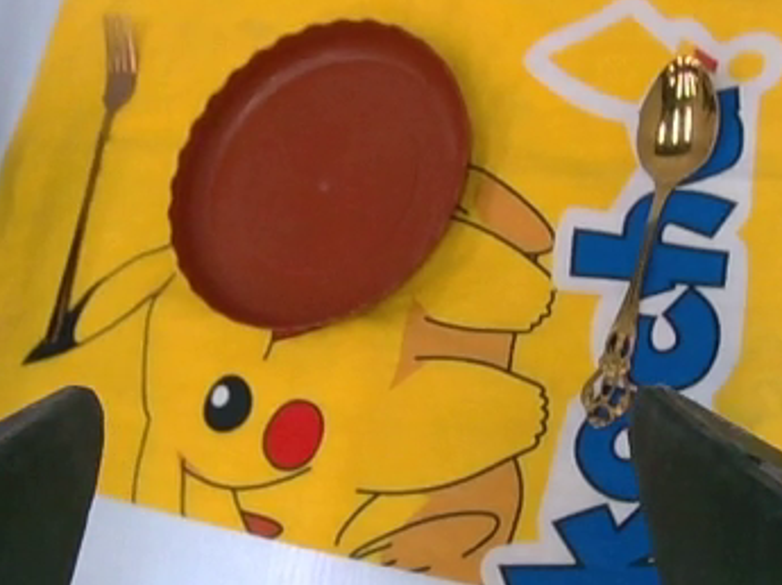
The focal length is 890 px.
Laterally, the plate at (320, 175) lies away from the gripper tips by 0.030 metres to the left.
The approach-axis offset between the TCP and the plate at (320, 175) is 0.267 metres.
